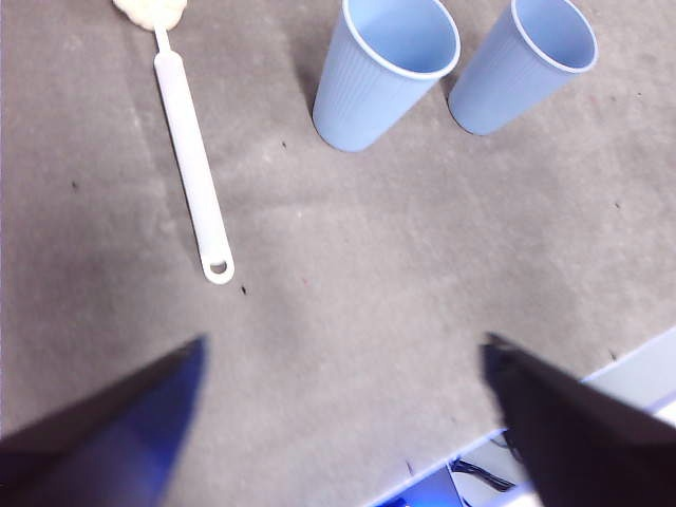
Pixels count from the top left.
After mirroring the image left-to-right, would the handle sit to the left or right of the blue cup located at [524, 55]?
Right.
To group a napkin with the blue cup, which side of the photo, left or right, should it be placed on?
Right.
